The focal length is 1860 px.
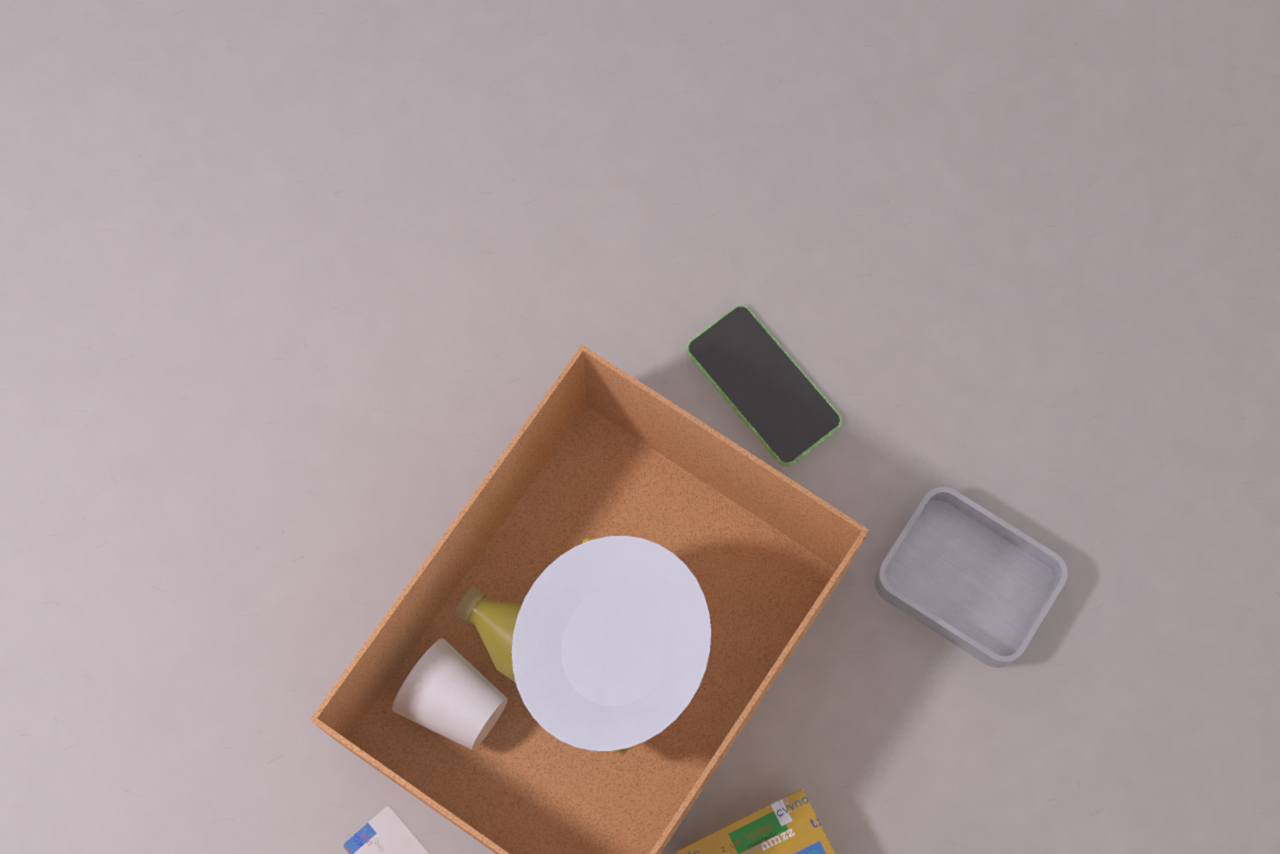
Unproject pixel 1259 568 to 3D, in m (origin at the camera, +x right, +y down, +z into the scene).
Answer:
(0.588, 0.134, 1.762)

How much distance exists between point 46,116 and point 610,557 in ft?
2.516

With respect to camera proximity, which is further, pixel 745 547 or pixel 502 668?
pixel 745 547

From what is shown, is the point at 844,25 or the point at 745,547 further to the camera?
the point at 844,25

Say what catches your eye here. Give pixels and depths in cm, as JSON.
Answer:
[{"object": "plate", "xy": [611, 643], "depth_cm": 160.9}, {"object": "tray", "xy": [971, 577], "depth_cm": 175.5}]

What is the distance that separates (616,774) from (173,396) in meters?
0.564

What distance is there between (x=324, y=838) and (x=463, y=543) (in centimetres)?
30.0

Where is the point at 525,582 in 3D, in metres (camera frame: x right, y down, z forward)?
(-0.108, 0.147, 1.751)

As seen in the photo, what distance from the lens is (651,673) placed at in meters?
1.586

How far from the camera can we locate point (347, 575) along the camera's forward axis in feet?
5.758

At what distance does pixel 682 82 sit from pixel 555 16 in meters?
0.151

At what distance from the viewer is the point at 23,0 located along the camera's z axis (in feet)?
6.313

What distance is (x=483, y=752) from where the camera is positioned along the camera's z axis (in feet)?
5.597

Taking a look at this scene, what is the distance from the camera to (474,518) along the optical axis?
1642 mm

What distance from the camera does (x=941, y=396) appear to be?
1.808 m

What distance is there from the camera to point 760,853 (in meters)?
1.623

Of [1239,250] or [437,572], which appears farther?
[1239,250]

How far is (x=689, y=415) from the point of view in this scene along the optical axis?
5.328 ft
